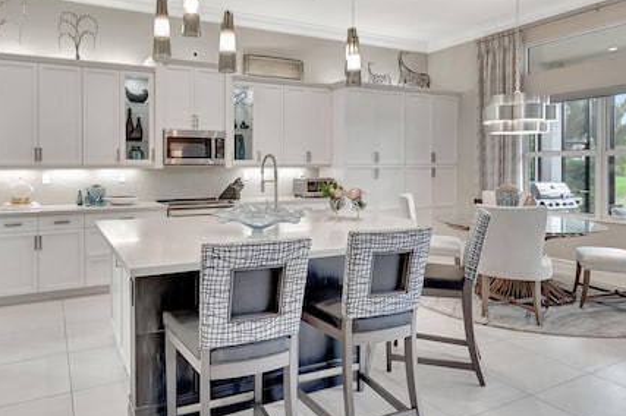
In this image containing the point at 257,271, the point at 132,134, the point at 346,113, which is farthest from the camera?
the point at 346,113

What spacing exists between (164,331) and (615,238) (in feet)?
17.0

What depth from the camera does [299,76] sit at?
6294mm

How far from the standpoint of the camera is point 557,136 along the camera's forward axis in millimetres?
6128

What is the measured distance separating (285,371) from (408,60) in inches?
248

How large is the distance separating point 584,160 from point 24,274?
6.29 metres

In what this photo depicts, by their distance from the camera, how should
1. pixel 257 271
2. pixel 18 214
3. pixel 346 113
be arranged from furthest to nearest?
pixel 346 113 → pixel 18 214 → pixel 257 271

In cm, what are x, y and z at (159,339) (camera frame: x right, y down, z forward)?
(-77, 65, 235)

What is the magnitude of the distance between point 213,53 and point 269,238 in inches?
150

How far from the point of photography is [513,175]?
248 inches

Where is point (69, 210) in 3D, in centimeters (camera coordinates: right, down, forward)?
(-240, 2, 449)

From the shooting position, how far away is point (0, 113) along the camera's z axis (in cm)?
431

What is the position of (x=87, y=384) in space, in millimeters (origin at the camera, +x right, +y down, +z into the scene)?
(-1369, 1065, 2815)

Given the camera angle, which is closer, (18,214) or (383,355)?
(383,355)

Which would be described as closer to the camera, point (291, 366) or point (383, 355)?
point (291, 366)

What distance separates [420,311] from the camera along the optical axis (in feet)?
14.5

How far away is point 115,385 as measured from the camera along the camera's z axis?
280 centimetres

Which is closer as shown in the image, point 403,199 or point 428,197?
point 403,199

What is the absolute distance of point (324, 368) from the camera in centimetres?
289

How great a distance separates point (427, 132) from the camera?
6.83m

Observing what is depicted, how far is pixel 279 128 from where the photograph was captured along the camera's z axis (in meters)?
5.92

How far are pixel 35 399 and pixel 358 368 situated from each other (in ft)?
6.11

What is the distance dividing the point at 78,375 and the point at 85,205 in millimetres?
2349
